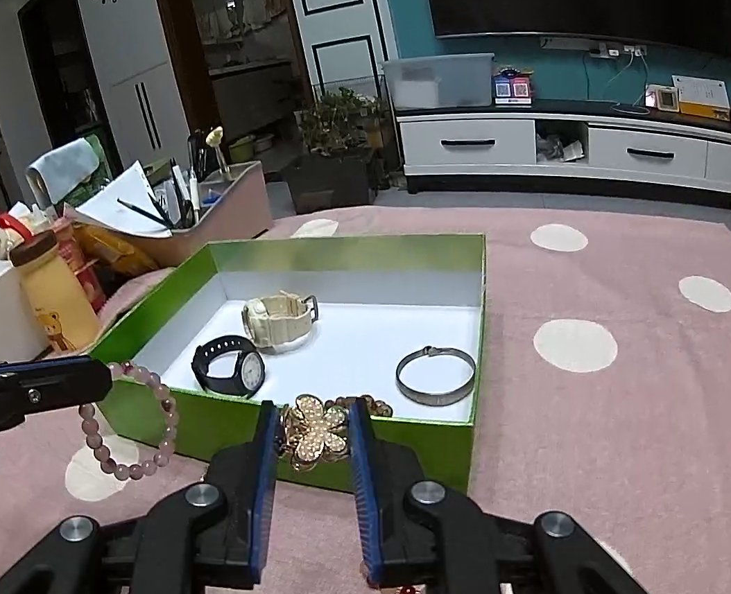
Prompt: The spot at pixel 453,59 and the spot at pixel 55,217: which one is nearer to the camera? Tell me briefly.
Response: The spot at pixel 55,217.

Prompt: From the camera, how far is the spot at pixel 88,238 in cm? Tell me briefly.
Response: Approximately 47cm.

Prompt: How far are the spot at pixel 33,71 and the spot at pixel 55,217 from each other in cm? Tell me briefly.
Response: About 357cm apart.

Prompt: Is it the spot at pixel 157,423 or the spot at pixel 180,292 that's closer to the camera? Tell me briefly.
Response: Going with the spot at pixel 157,423.

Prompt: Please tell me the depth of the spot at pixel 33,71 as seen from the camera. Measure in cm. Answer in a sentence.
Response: It's roughly 249cm from the lens.

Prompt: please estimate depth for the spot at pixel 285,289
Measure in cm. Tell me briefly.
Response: Roughly 42cm from the viewpoint.

